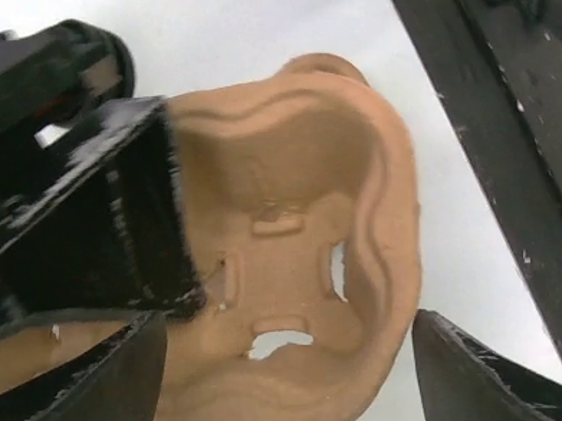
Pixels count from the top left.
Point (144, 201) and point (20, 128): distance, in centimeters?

4.0

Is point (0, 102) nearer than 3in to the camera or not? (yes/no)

no

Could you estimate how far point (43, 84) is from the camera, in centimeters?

12.5

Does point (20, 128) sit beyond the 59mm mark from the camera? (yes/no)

yes

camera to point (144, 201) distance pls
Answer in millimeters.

162

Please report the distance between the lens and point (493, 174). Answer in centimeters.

36.4

